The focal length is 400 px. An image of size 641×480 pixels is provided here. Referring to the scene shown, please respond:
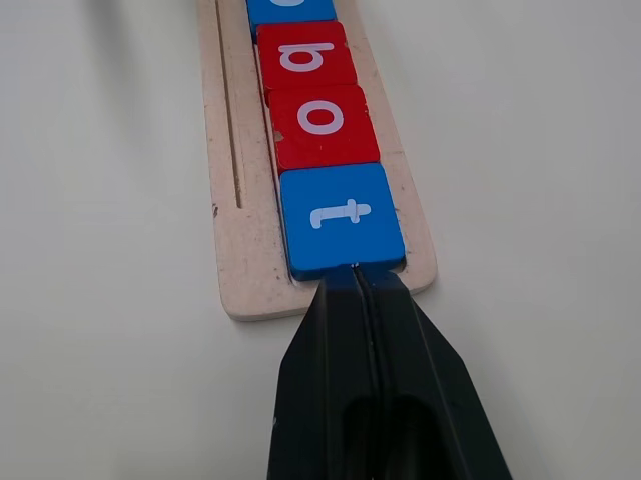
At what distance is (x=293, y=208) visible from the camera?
0.107 m

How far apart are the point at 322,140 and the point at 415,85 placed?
0.059m

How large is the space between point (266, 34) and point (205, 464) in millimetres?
131

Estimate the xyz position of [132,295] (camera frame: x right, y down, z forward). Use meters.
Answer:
(-0.050, 0.015, 0.107)

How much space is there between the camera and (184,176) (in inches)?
4.84

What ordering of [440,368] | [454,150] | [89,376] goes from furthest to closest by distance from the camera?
[454,150] → [89,376] → [440,368]

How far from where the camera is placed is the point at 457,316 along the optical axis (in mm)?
111

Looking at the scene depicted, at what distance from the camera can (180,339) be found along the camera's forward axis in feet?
0.339

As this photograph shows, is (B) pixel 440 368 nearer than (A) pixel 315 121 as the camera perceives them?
Yes

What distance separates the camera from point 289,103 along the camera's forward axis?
12.2 cm

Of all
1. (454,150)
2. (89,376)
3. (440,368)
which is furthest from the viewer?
(454,150)

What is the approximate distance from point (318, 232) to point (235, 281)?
0.025 meters

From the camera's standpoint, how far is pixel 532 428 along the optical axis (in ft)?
0.334

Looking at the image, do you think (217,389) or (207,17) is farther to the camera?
(207,17)

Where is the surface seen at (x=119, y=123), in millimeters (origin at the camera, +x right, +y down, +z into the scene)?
(-66, -40, 133)

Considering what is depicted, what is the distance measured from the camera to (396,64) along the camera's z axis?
0.155 meters

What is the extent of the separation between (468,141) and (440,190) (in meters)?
0.028

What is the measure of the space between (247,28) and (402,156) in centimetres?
7.3

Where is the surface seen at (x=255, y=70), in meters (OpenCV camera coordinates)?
(-0.020, -0.057, 0.132)

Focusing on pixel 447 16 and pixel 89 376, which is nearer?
pixel 89 376

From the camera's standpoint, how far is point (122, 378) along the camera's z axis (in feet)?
0.330

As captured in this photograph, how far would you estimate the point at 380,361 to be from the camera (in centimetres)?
6.3
